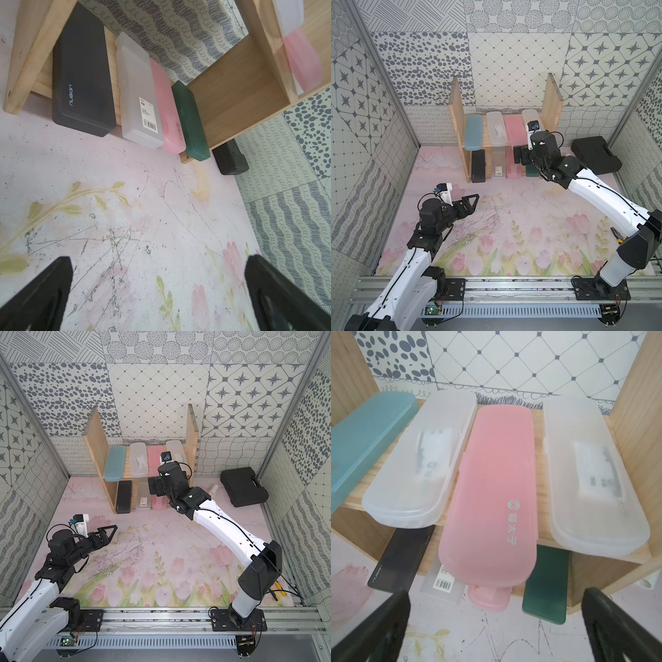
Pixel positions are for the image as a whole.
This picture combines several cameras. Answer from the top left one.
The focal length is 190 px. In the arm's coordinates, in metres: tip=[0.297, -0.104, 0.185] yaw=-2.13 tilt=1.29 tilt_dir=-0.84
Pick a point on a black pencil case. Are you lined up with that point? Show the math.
Black pencil case: pixel (81, 72)
Going straight down, the gripper lands at: (43, 297)
Gap right in the image ≈ -0.067 m, ignoring height (the point only appears right of the landing spot because of the viewpoint)
Gap up in the image ≈ 0.200 m
Image right, in the arm's axes = (cos(yaw), sin(yaw)) = (cos(-2.13), sin(-2.13)) = (-0.531, -0.848)
Image up, in the arm's axes = (-sin(yaw), cos(yaw)) = (0.848, -0.531)
Move = gap right · image right + gap up · image up = -0.067 · (-0.531, -0.848) + 0.200 · (0.848, -0.531) = (0.205, -0.049) m
New position = tip + move = (0.297, -0.104) + (0.205, -0.049) = (0.502, -0.153) m
Distance to move = √(0.205² + (-0.049)²) = 0.211 m
Lined up (within 0.02 m)? 0.211 ≥ 0.02, so no
